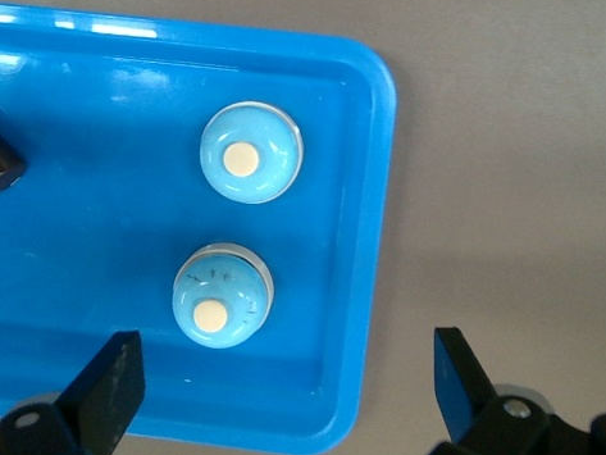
What's the distance from the claw tips to the blue tray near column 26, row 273?

26.2 cm, roughly.

